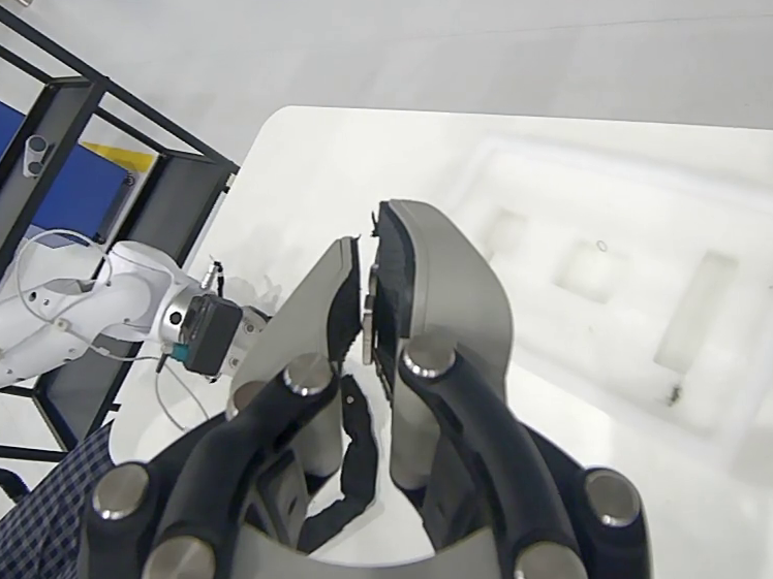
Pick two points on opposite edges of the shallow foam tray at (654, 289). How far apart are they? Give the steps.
Actual size ≈ 21.2 cm
Edges: (578, 395), (656, 164)
Apparent size = √((656 - 578)² + (395 - 164)²) = 244 px
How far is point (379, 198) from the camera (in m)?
0.619
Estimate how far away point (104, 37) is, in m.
3.204
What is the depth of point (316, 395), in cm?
8.3
